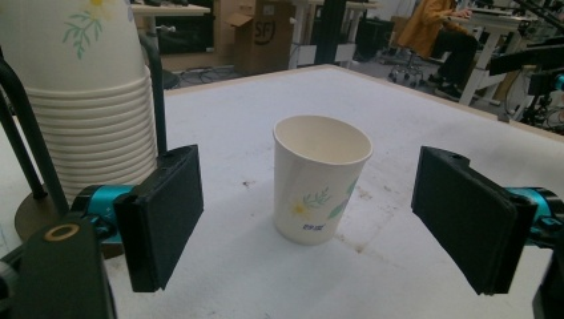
### Figure out the length of the cup.
9.8 centimeters

### What gripper opening do I need for the cup?
5.8 centimeters

### distance camera the cup
18.2 centimeters

